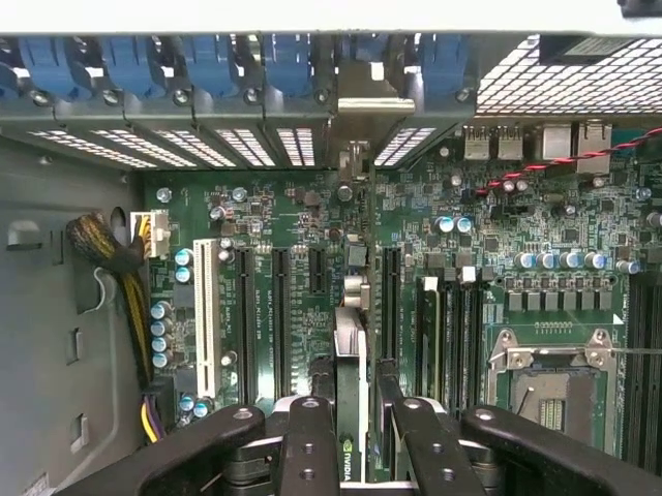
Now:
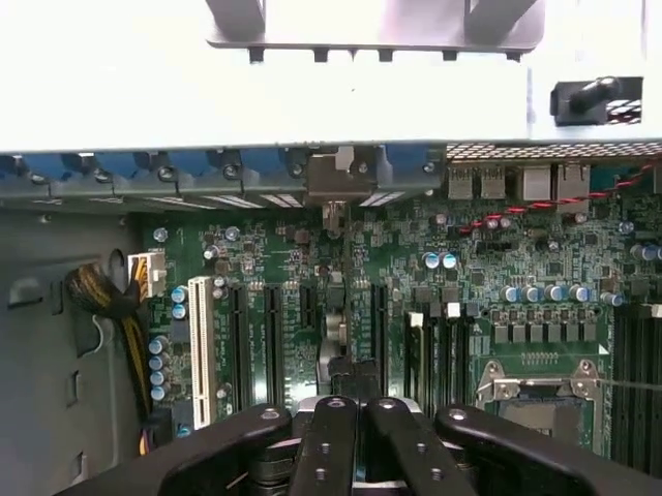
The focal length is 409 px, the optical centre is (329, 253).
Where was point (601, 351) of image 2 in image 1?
[616, 321]
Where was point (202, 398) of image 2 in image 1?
[206, 364]
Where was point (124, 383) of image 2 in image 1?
[125, 349]
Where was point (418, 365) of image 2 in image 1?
[432, 331]
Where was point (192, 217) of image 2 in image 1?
[198, 176]
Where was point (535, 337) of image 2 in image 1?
[550, 305]
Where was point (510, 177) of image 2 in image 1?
[527, 139]
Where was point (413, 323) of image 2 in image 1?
[426, 288]
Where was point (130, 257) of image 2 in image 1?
[133, 214]
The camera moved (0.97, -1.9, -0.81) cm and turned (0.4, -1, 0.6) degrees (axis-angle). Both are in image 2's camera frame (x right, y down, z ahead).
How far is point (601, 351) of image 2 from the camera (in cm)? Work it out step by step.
In image 1: (616, 321)
Lens distortion: small
Corrected for the turn = (616, 321) rotated by (-0.4, 1, -0.6) degrees = (628, 322)
Parallax in y = 322 - 351 = -29 px
Pixels from centre = 322 - 253 = 69 px
Depth = (focal length × move down - pixels from centre × move ahead) / parallax = (409 × (-1.9) - 69 × (-0.81)) / (-29) = (-777.1 - (-55.89)) / (-29) = -721.21 / (-29) = 24.9 cm
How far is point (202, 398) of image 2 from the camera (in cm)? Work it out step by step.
In image 1: (206, 364)
Lens distortion: small
Corrected for the turn = (206, 364) rotated by (-0.4, 1, -0.6) degrees = (215, 368)
Parallax in y = 368 - 398 = -30 px
Pixels from centre = 368 - 253 = 115 px
Depth = (focal length × move down - pixels from centre × move ahead) / parallax = (409 × (-1.9) - 115 × (-0.81)) / (-30) = (-777.1 - (-93.15)) / (-30) = -683.95 / (-30) = 22.8 cm
